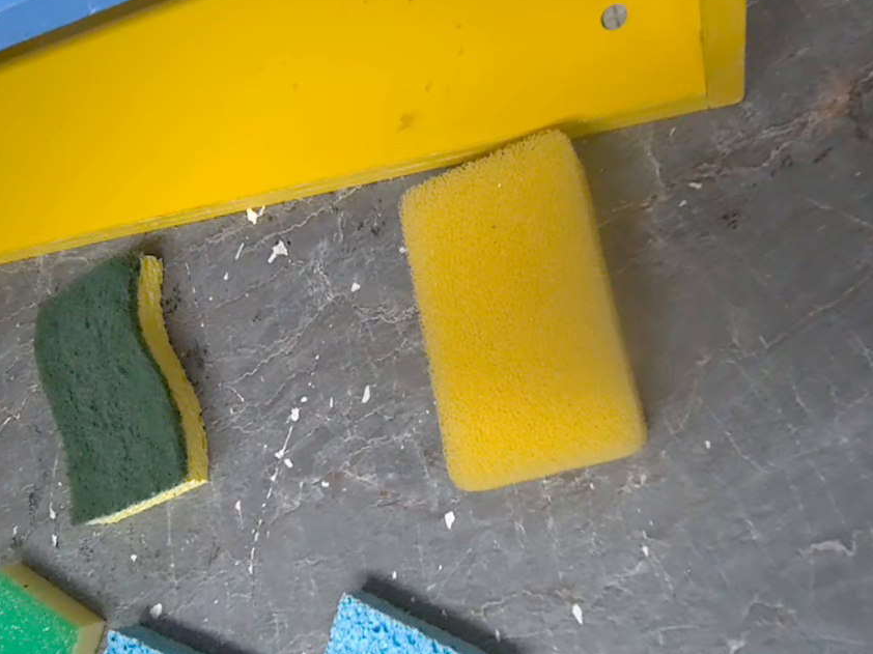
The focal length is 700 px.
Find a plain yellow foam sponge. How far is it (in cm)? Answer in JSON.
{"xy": [525, 341], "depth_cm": 24.8}
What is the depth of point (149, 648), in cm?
31.1
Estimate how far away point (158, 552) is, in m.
0.335
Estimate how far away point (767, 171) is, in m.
0.248
